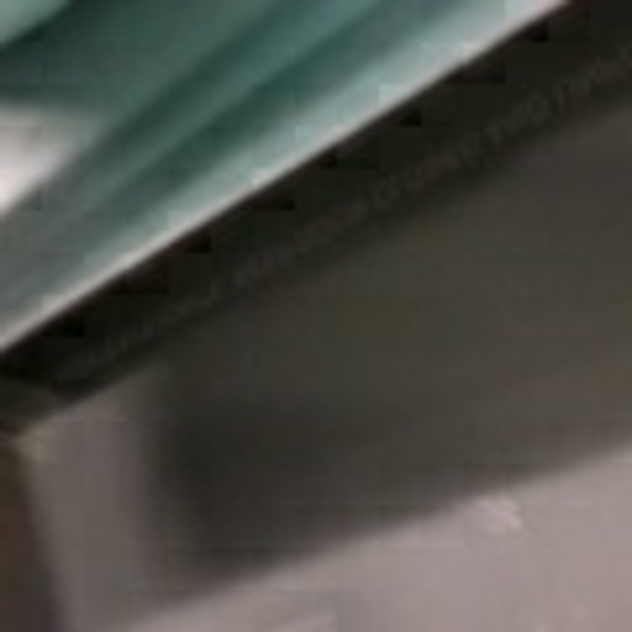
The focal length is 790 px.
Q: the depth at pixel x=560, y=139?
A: 13.2 cm.
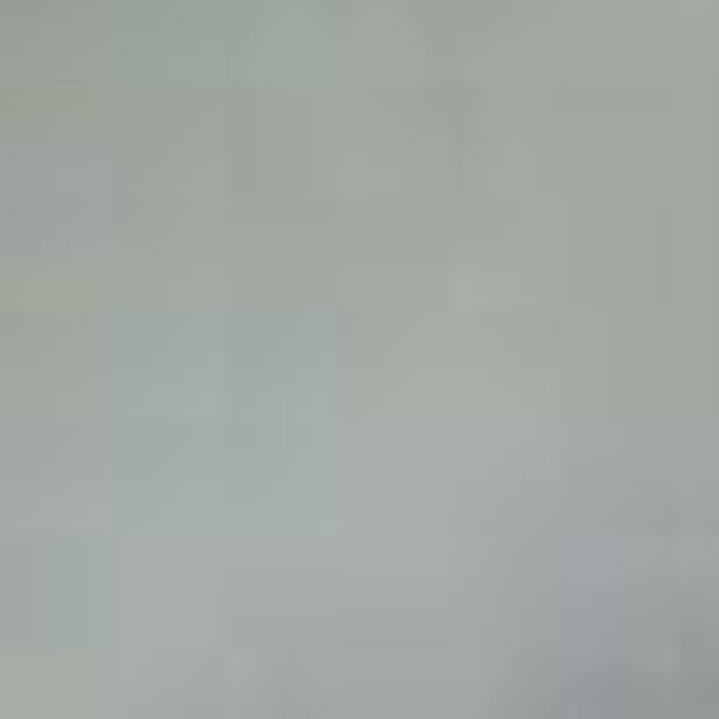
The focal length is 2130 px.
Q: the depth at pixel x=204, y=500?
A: 35.2 cm.
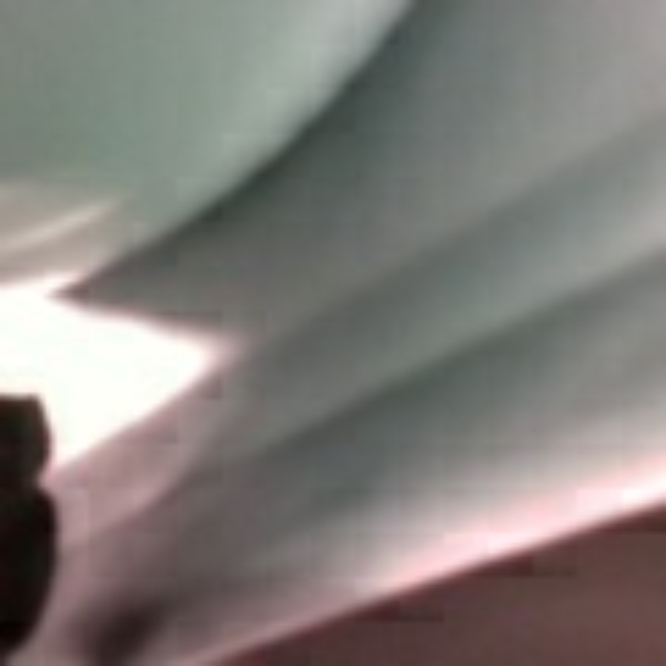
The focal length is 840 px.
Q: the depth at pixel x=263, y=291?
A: 6.7 cm.
